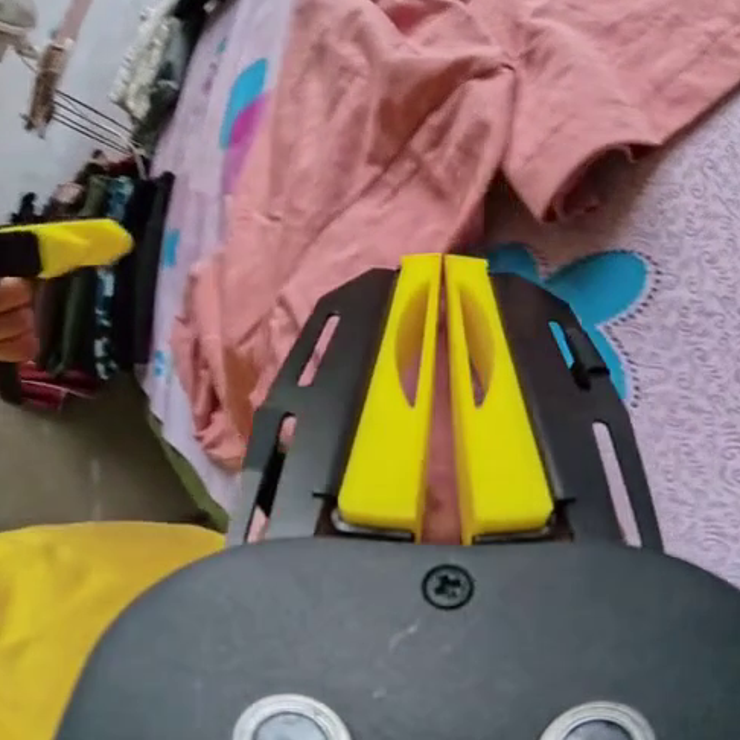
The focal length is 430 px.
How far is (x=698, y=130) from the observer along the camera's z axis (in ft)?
0.347

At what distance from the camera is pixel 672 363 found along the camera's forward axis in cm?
12.7

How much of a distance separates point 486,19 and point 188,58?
882mm

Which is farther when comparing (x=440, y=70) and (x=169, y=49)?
(x=169, y=49)

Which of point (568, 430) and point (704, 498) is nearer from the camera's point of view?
point (568, 430)

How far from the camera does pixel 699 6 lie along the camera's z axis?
89mm

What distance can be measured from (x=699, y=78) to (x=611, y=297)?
0.093 m

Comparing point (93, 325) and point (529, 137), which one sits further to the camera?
point (93, 325)

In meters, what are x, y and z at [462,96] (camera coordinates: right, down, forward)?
(0.038, -0.118, 0.157)

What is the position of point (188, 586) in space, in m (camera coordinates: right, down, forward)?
(-0.025, 0.030, 0.054)

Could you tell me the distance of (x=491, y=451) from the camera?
0.071 m

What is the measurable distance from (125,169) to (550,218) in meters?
1.143

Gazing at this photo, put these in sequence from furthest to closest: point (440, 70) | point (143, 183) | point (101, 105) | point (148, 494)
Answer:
point (148, 494) → point (101, 105) → point (143, 183) → point (440, 70)

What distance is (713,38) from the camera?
9.0cm

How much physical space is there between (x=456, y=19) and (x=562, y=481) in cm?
22.9

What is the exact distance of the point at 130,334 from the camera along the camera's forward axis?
68.7cm

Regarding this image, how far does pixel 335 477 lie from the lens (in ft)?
0.231

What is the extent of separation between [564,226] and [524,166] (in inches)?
1.20

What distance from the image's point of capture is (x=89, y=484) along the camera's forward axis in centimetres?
167.1

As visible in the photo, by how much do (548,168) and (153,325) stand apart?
0.717 metres

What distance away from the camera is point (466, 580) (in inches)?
2.07

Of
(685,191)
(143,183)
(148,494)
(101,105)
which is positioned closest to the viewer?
(685,191)

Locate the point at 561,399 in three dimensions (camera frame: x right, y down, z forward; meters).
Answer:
(0.035, 0.007, 0.075)
